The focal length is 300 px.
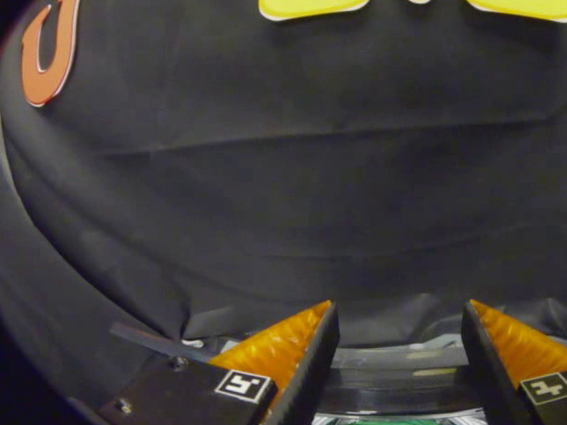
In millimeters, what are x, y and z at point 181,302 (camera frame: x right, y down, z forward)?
(-358, 320, 871)

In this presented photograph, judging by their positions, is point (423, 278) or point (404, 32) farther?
point (423, 278)

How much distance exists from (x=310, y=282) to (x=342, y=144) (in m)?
0.392

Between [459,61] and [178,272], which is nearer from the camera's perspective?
[459,61]

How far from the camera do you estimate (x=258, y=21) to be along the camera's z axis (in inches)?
9.87

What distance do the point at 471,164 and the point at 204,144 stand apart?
0.371m

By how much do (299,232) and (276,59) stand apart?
31.7 centimetres

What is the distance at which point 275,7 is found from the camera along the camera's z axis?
22.8 cm

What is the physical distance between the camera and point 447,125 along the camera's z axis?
0.980ft

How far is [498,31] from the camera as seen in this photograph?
0.625 feet

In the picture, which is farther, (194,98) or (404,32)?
(194,98)

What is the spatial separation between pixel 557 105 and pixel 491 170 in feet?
0.489

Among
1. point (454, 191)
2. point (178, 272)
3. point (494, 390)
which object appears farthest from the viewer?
point (178, 272)

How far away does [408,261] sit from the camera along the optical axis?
52.6cm

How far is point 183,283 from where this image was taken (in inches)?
30.02

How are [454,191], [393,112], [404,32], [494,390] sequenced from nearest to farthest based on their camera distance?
[494,390] → [404,32] → [393,112] → [454,191]

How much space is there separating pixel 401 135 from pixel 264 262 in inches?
15.70

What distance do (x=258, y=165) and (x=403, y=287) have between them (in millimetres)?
439

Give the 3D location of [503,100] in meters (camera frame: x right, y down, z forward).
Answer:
(0.246, -0.156, 0.251)

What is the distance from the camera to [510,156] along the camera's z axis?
30.8 cm

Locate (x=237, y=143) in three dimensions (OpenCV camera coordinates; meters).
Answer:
(-0.066, -0.100, 0.380)

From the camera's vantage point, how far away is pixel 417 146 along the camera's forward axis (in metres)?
0.331

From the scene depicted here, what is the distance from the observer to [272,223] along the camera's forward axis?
49.7cm
